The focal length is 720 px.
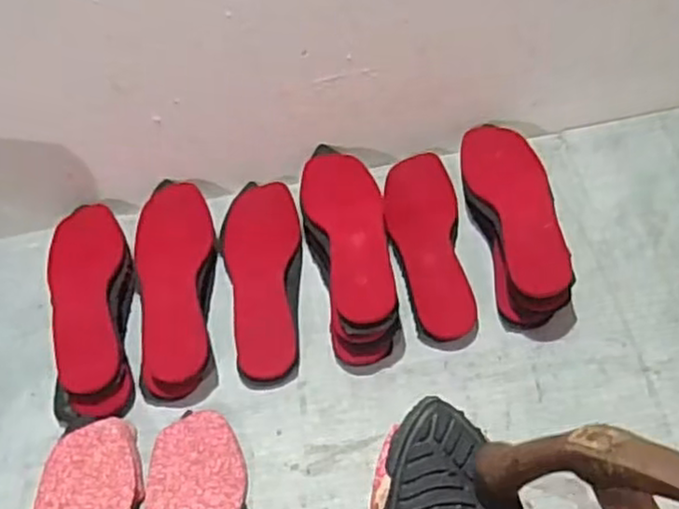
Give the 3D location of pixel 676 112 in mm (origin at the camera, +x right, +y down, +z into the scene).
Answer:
(393, -167, 822)

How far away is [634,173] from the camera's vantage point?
777mm

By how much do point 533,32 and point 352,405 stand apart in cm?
41.1

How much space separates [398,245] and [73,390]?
13.21 inches

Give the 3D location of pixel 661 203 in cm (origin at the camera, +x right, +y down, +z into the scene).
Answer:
(34.4, -5.5, 74.8)

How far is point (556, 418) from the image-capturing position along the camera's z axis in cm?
62.9

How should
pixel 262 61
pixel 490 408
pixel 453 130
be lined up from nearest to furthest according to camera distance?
pixel 490 408 < pixel 262 61 < pixel 453 130

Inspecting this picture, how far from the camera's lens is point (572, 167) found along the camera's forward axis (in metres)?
0.793

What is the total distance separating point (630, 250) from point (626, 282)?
42 mm

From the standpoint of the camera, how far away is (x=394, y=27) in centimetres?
71.3

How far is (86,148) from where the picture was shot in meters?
0.783

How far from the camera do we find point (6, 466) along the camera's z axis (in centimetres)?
68.0

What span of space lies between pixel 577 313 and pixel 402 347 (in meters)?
0.175

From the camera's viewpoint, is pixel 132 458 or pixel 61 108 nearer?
pixel 132 458

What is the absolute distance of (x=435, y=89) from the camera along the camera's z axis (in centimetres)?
76.5

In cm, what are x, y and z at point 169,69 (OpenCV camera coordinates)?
(-15.9, -17.4, 72.2)

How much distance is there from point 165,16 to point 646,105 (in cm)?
52.6

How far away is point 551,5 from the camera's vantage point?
0.709 m

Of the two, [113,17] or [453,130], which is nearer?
[113,17]

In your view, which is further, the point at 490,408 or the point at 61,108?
the point at 61,108

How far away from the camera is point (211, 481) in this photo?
2.067 feet

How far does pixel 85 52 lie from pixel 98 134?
92 millimetres

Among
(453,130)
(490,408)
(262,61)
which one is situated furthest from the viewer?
(453,130)
